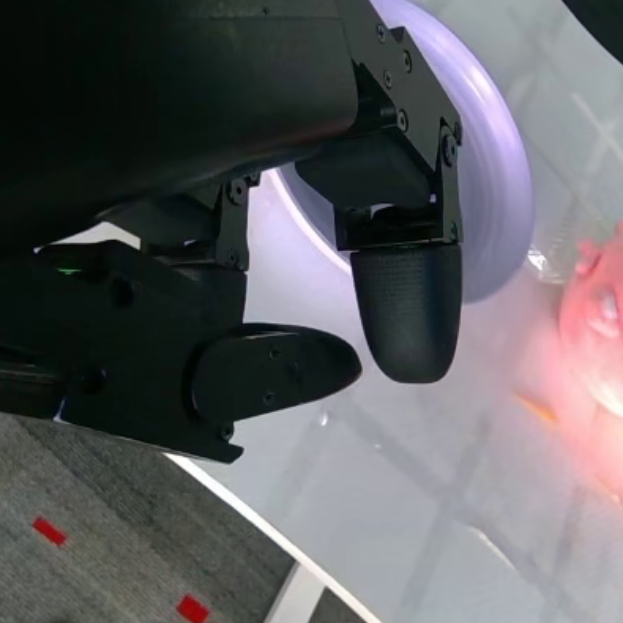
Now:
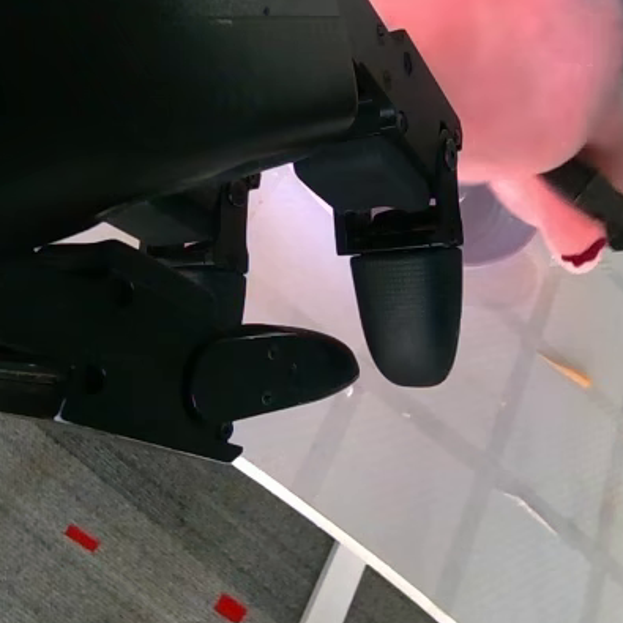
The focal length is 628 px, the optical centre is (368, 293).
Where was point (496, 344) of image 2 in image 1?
[469, 380]
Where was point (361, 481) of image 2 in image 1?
[329, 509]
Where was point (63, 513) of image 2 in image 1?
[33, 505]
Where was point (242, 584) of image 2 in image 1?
[206, 586]
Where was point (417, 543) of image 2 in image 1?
[378, 571]
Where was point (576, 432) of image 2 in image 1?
[540, 470]
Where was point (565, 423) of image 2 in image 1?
[530, 460]
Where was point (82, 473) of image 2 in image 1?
[54, 467]
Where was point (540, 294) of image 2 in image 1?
[515, 333]
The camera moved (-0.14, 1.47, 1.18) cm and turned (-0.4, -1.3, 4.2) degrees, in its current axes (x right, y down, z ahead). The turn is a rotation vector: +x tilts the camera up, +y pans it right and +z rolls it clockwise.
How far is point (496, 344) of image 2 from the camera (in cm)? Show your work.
In image 1: (469, 380)
Lens distortion: small
Without the rotation = (469, 380) rotated by (0.4, 1.3, -4.2) degrees = (490, 368)
Disparity in y = 368 - 344 = 24 px
Pixels from centre = 368 - 293 = 75 px
Depth = (focal length * move down - pixels from centre * move ahead) / disparity = (628 * 1.47 - 75 * 1.18) / 24 = (923.16 - 88.5) / 24 = 834.66 / 24 = 34.8 cm
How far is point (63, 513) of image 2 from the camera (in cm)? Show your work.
In image 1: (33, 505)
Lens distortion: small
Without the rotation = (33, 505) rotated by (0.4, 1.3, -4.2) degrees = (68, 521)
Disparity in y = 521 - 513 = 8 px, too small to triangulate
Estimated depth: about 81.5 cm
